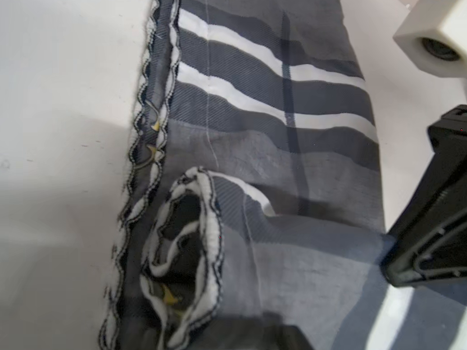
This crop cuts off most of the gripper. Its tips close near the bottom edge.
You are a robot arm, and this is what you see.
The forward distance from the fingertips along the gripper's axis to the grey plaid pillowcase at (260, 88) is 13.9cm.
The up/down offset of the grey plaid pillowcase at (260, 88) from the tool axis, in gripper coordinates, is 4.0cm up.
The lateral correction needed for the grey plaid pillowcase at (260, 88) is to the right.
